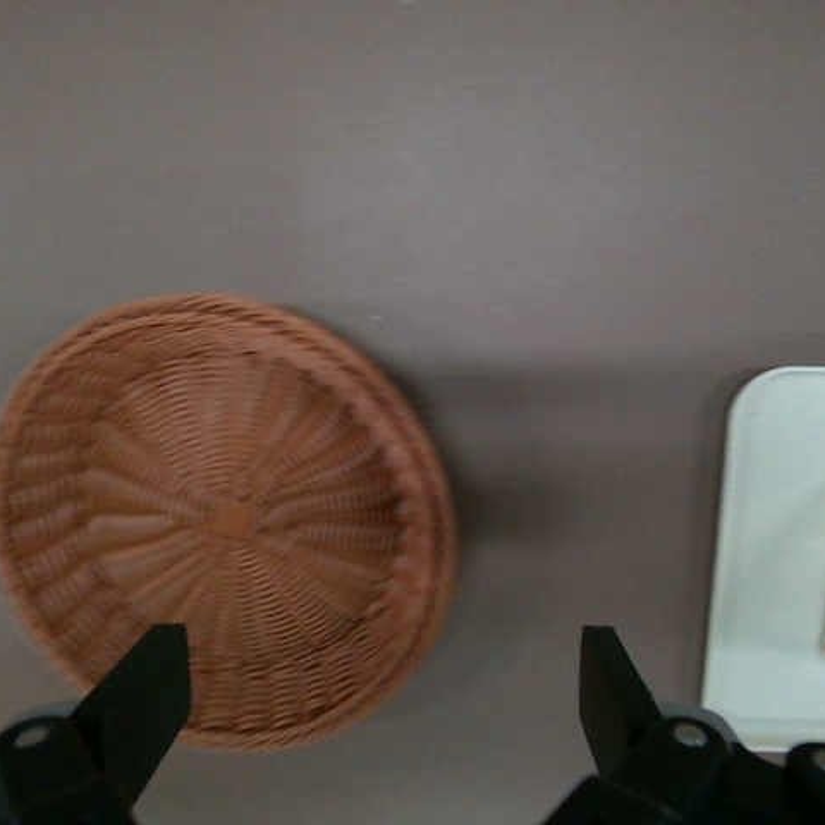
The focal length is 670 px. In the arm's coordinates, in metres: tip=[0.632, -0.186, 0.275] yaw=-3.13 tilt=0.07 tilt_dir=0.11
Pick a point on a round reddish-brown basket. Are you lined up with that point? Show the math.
Round reddish-brown basket: at (203, 464)
Spot straight below the gripper: (449, 429)
Offset right in the image ≈ -0.160 m
Offset up in the image ≈ -0.021 m
Image right, in the arm's axes = (cos(yaw), sin(yaw)) = (cos(-3.13), sin(-3.13)) = (-1.000, -0.012)
Image up, in the arm's axes = (-sin(yaw), cos(yaw)) = (0.012, -1.000)
Move = offset right · image right + offset up · image up = -0.160 · (-1.000, -0.012) + (-0.021) · (0.012, -1.000) = (0.160, 0.023) m
Target = tip + move = (0.632, -0.186) + (0.160, 0.023) = (0.792, -0.163) m
Distance to move = √(0.160² + 0.023²) = 0.162 m
Lined up (within 0.02 m)? 0.162 ≥ 0.02, so no
